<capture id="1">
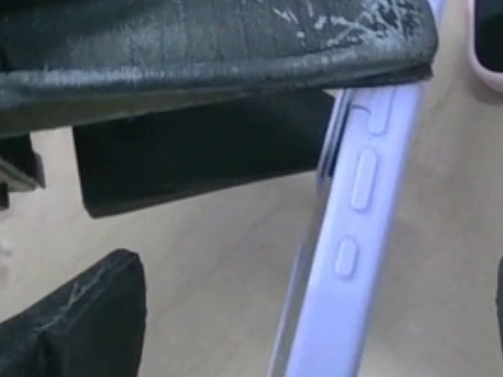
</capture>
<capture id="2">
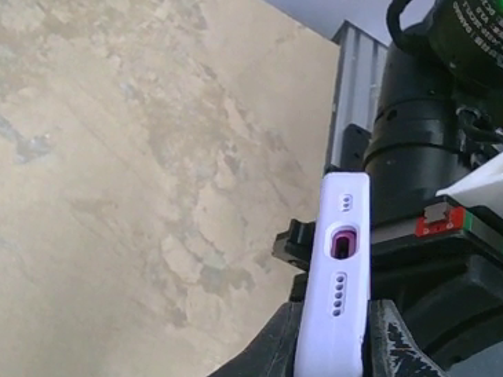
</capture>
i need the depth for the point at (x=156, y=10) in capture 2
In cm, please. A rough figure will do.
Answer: 64
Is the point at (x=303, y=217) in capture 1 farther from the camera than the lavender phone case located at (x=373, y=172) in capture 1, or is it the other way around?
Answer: point at (x=303, y=217) in capture 1
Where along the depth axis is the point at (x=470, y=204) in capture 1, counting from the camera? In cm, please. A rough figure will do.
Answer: 24
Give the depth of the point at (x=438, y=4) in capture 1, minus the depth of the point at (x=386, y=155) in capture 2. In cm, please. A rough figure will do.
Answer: -10
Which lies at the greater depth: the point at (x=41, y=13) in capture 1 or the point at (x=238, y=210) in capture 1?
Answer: point at (x=238, y=210) in capture 1
